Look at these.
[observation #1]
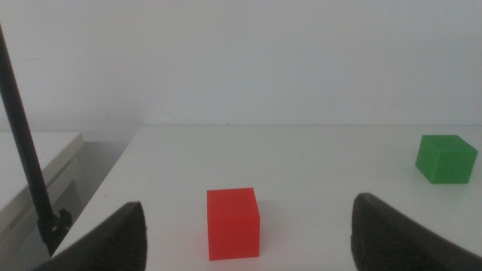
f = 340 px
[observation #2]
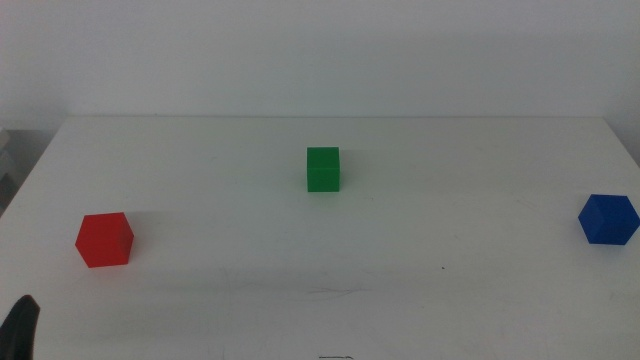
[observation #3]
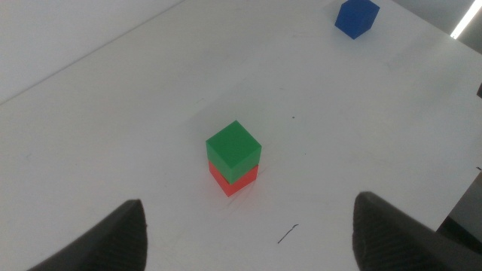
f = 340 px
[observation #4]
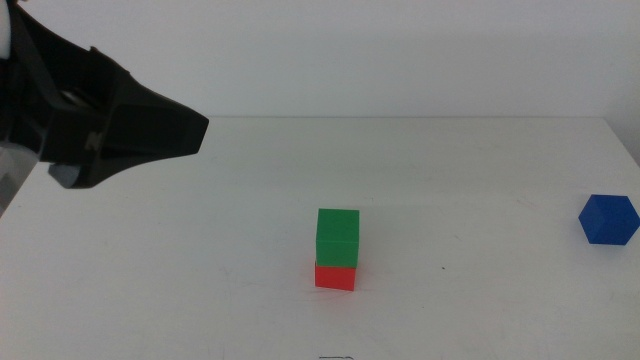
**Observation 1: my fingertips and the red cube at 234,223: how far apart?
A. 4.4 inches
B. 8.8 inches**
B

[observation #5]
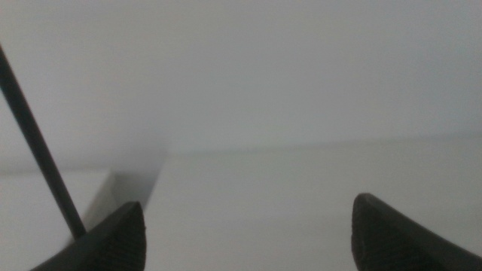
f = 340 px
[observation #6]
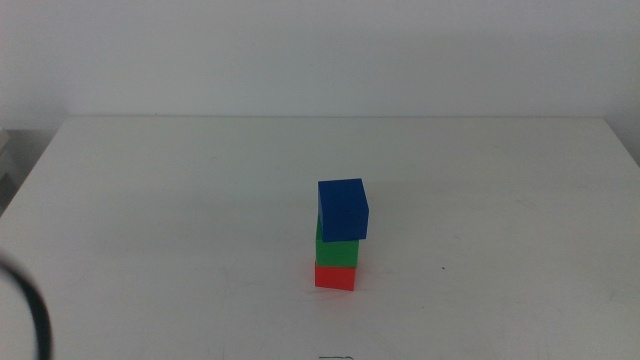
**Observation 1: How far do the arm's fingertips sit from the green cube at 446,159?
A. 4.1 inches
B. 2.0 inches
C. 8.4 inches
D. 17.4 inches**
D

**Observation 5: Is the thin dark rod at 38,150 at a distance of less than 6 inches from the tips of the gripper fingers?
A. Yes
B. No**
B

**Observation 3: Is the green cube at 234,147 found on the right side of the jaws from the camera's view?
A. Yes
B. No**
B

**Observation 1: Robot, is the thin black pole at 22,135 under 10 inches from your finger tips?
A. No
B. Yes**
A

